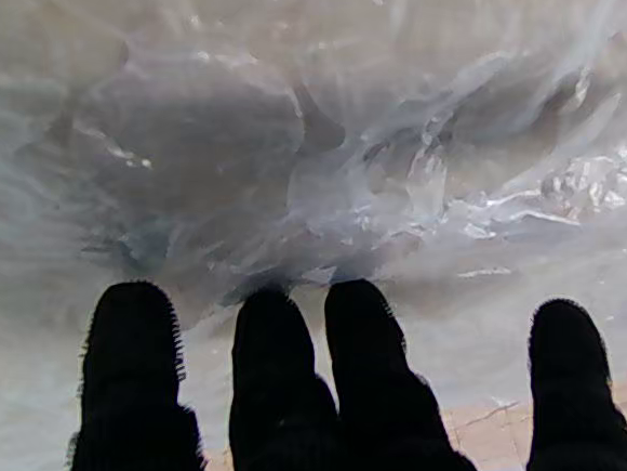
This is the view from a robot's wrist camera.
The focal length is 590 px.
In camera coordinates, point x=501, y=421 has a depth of 32.6 centimetres.
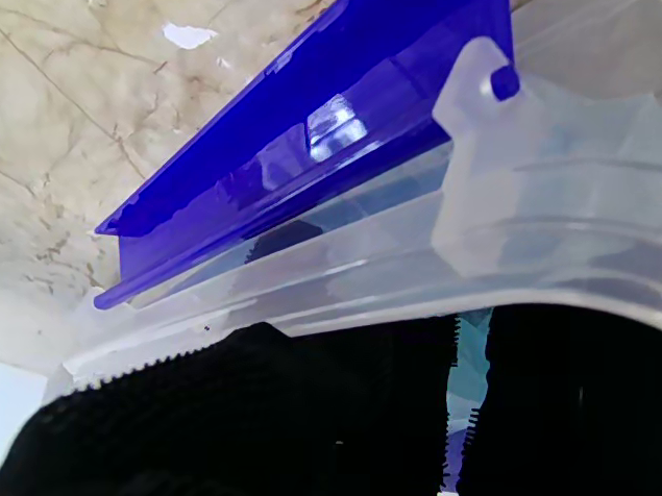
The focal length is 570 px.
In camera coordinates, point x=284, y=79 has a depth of 12.0 centimetres.
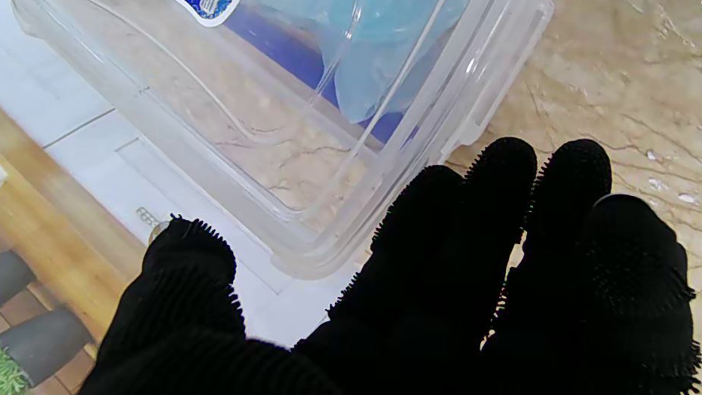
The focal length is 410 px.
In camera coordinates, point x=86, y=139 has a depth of 48.5 centimetres.
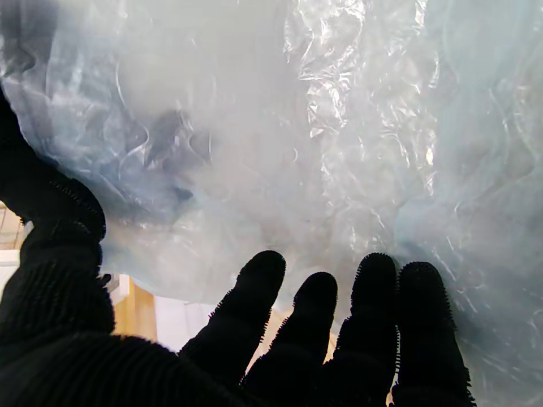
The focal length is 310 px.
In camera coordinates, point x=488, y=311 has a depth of 10.7 centimetres.
